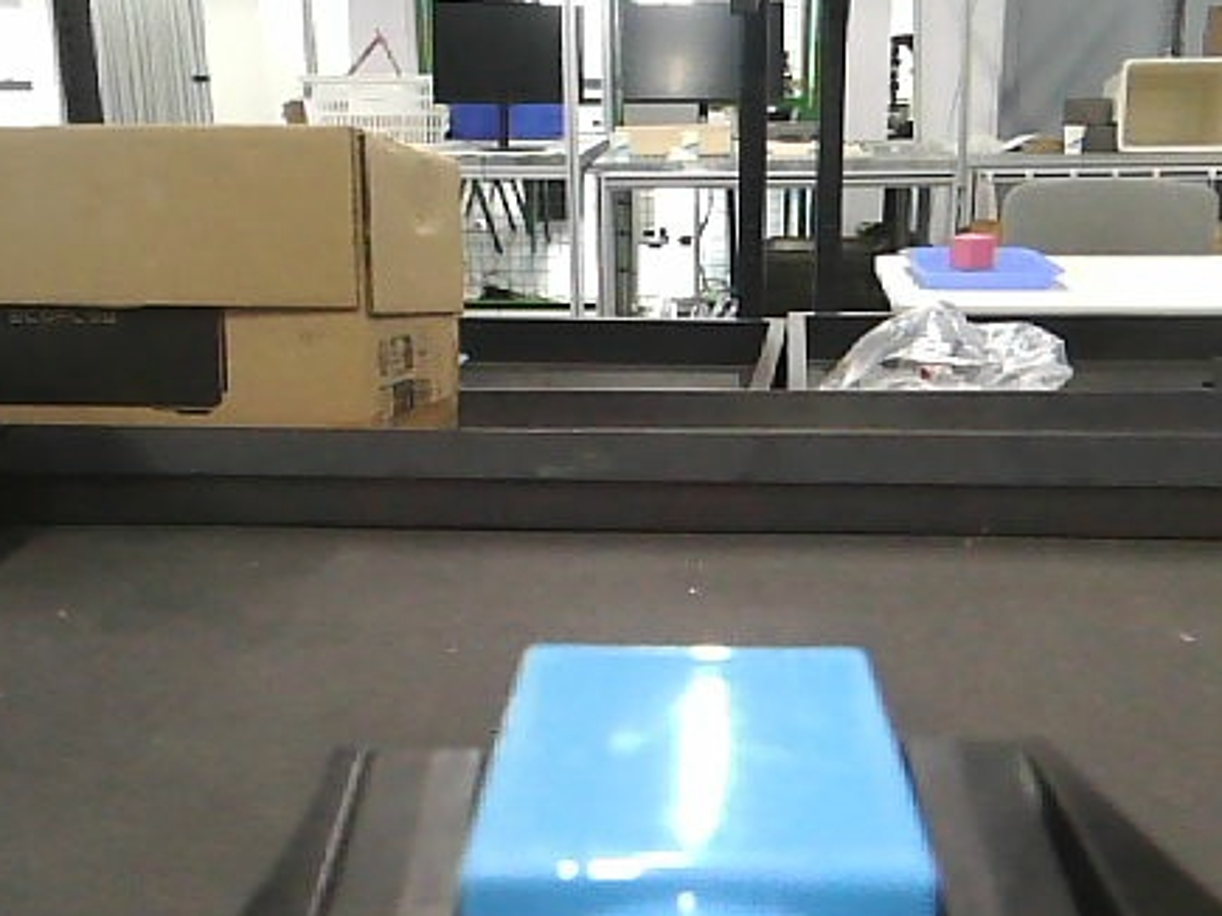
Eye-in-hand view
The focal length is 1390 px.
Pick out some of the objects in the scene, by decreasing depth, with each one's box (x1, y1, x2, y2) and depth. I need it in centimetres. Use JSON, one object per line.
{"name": "gray chair", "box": [1003, 177, 1219, 256], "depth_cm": 250.3}
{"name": "red cup", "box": [950, 233, 1000, 270], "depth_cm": 223.0}
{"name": "blue tray", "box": [905, 247, 1062, 292], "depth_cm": 222.6}
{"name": "clear plastic bag", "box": [820, 303, 1073, 391], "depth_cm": 165.7}

